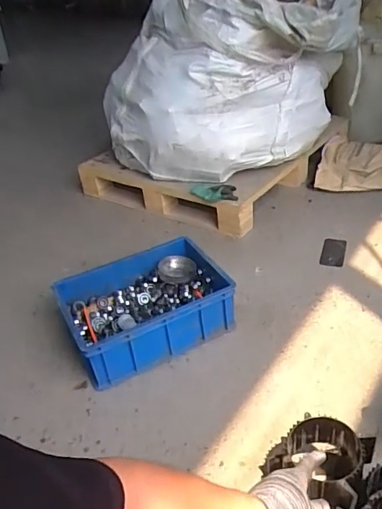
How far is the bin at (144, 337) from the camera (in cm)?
123.2
